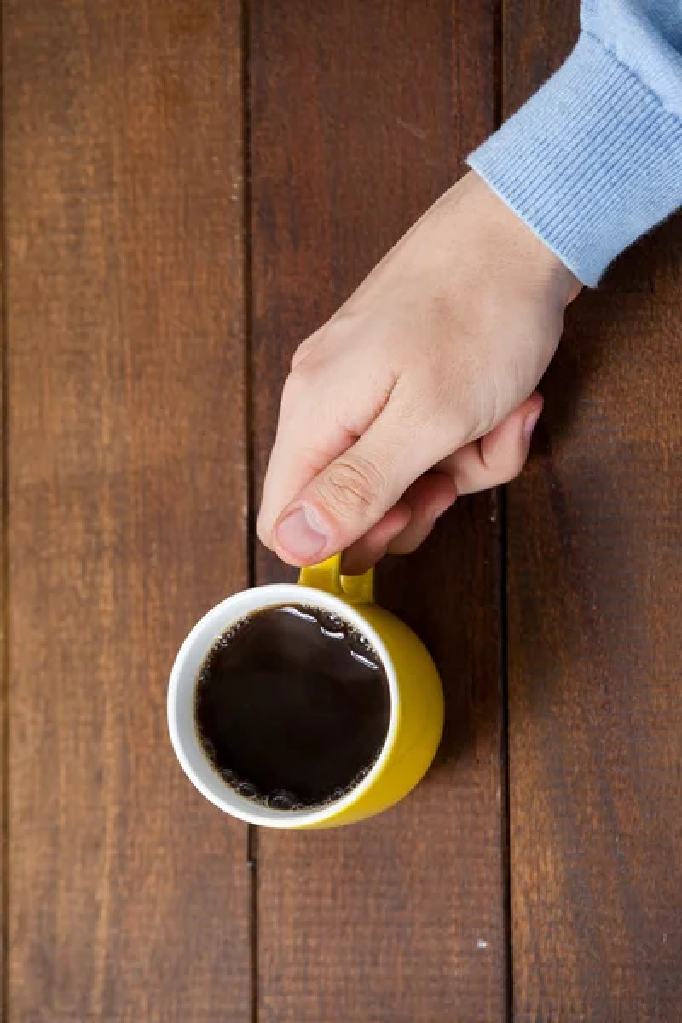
[INFO] the coffee mug at (x=399, y=672) real width: 4 inches
[INFO] the coffee mug at (x=399, y=672) distance to camera: 23 inches
